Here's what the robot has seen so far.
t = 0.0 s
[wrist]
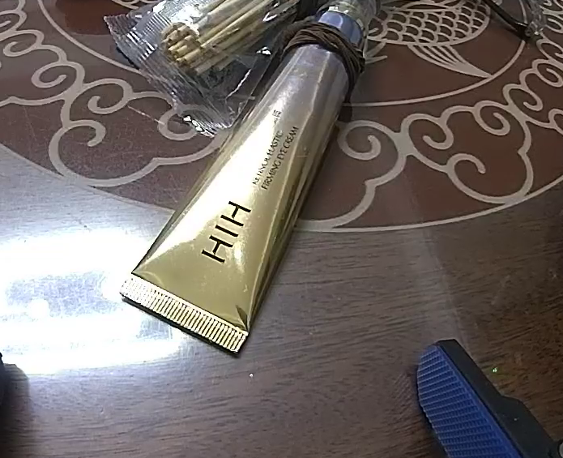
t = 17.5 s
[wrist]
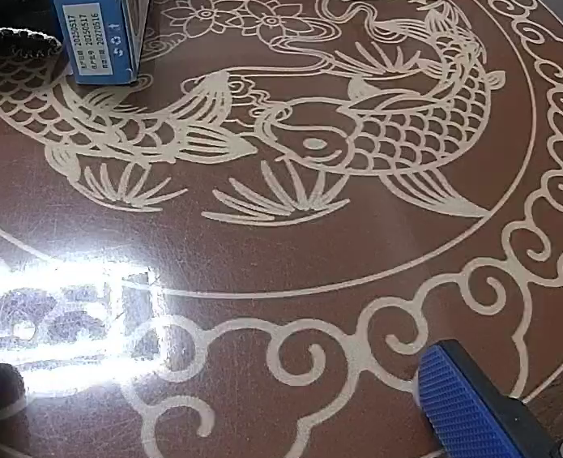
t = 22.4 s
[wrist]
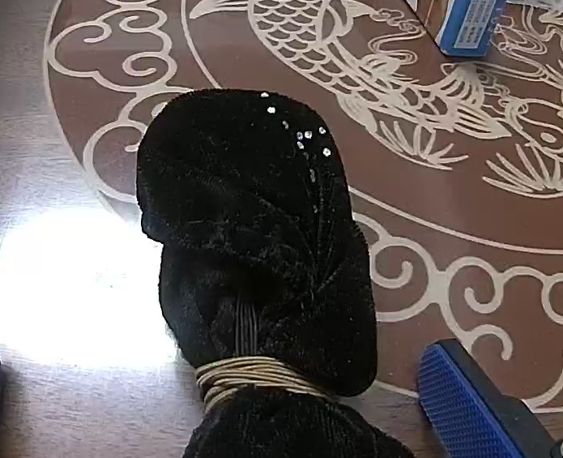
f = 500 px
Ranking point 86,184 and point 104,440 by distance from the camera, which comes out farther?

point 86,184

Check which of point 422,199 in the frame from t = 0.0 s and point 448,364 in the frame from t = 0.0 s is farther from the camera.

That would be point 422,199 in the frame from t = 0.0 s.

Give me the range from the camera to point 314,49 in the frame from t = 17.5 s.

It's 7.2 inches away.

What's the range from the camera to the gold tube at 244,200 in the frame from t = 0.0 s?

Approximately 5.1 inches.

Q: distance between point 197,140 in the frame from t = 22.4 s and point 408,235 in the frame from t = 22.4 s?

2.7 inches

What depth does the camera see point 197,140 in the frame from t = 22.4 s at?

Around 4.0 inches.

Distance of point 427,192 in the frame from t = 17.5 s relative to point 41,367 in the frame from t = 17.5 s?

~4.7 inches

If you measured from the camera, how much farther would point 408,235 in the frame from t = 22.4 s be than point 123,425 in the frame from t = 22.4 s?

Just about 1.5 inches.

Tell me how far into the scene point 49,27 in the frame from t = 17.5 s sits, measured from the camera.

Maybe 5.9 inches.

